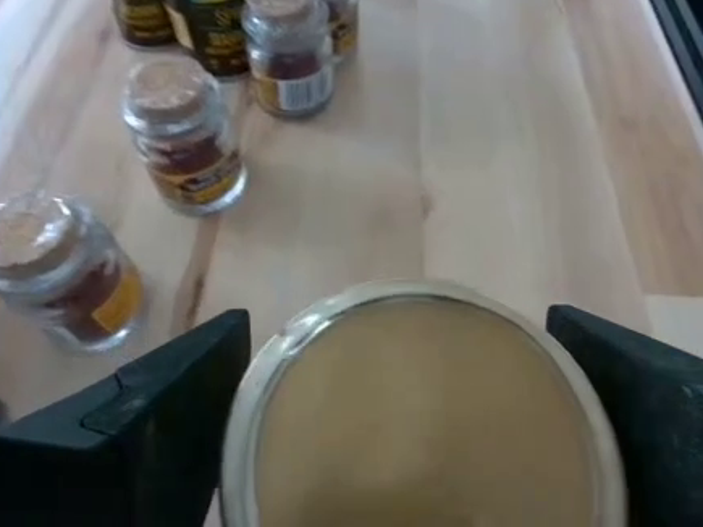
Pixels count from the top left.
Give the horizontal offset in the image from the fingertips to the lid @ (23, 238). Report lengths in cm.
10.9 cm to the left
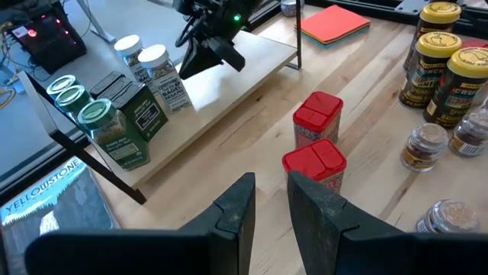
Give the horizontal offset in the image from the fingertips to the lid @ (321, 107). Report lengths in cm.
9.1 cm to the right
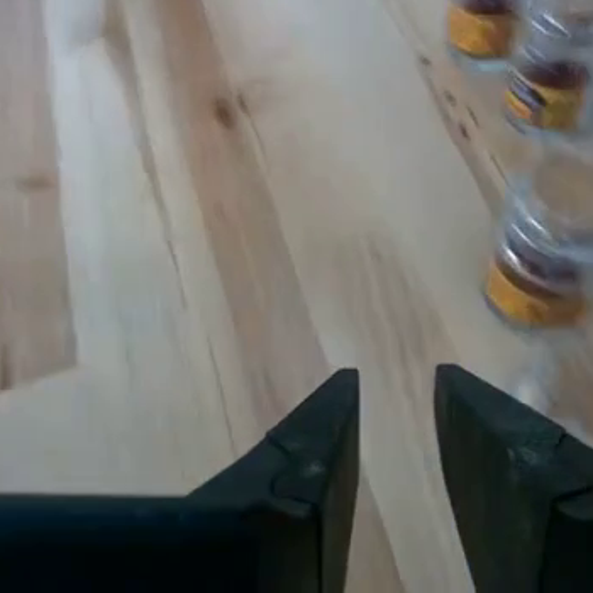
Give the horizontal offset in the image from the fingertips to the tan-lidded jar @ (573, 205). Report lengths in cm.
5.1 cm to the right
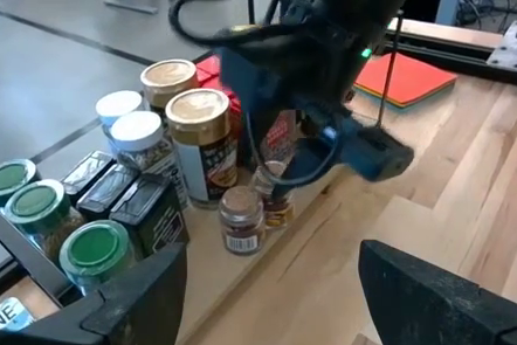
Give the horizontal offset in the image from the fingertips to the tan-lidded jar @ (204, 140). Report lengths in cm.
3.7 cm to the left
